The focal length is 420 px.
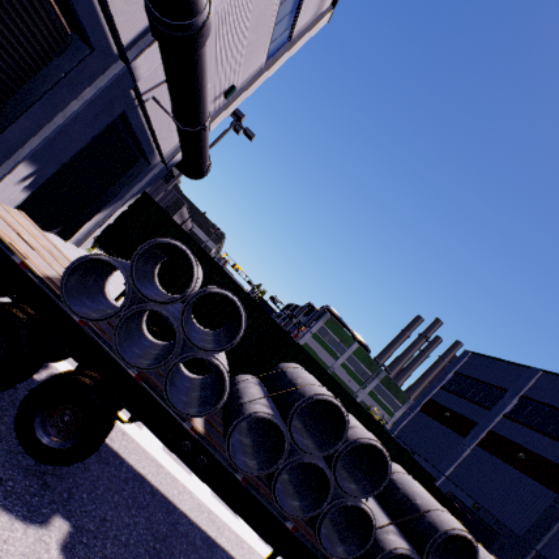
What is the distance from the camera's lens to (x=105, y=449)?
642 centimetres

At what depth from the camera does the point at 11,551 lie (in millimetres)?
3650

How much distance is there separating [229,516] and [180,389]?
3.82 m

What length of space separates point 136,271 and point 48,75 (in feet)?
18.4

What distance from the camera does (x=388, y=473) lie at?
5707 millimetres

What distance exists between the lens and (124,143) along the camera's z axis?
13.9 meters

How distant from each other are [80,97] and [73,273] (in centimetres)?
600

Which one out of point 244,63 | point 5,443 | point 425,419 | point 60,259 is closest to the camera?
point 5,443

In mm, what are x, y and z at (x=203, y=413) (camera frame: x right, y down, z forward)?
(-999, 1753, 5308)

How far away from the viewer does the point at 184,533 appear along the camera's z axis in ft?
20.7

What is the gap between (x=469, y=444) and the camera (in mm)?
28562

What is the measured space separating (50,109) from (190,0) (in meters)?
3.99

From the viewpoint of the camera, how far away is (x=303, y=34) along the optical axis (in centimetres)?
1851

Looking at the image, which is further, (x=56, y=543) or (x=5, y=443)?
(x=5, y=443)

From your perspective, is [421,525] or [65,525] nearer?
[65,525]

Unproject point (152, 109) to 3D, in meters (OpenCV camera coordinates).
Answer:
(-3.88, -5.11, 12.83)

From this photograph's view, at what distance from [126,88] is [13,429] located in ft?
27.3

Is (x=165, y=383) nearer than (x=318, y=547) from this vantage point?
Yes

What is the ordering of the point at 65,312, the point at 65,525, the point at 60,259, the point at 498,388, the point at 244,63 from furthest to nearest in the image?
1. the point at 498,388
2. the point at 244,63
3. the point at 60,259
4. the point at 65,312
5. the point at 65,525

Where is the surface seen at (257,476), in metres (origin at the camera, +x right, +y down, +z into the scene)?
(-0.32, 2.90, 5.97)

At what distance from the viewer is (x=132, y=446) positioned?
23.9 ft

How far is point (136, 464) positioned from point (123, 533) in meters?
1.79

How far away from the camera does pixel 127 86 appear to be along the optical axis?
10258mm
